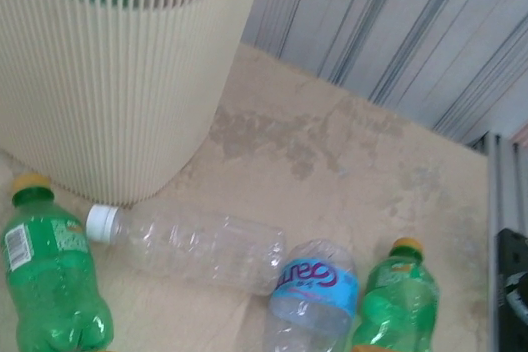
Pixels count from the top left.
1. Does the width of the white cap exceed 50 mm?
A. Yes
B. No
B. No
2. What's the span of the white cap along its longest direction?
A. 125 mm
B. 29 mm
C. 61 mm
B. 29 mm
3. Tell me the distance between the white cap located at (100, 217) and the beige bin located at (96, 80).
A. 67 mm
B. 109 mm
B. 109 mm
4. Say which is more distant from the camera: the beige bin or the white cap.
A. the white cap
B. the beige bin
A. the white cap
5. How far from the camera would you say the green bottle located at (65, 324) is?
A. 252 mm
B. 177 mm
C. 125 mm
A. 252 mm
